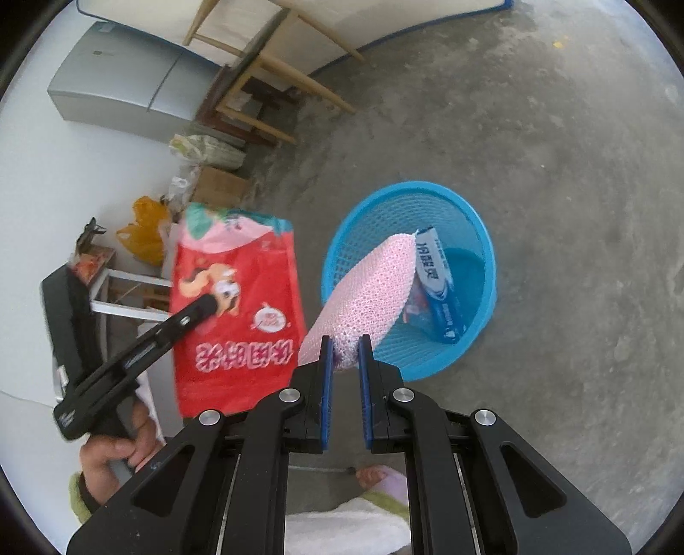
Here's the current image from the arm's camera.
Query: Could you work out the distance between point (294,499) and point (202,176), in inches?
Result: Around 59 inches
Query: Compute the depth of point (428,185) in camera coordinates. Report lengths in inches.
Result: Around 12 inches
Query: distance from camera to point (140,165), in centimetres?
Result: Around 137 centimetres
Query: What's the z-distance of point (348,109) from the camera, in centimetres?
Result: Around 75 centimetres
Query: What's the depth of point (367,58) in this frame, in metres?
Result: Around 0.77 metres
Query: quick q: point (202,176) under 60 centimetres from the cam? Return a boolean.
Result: False
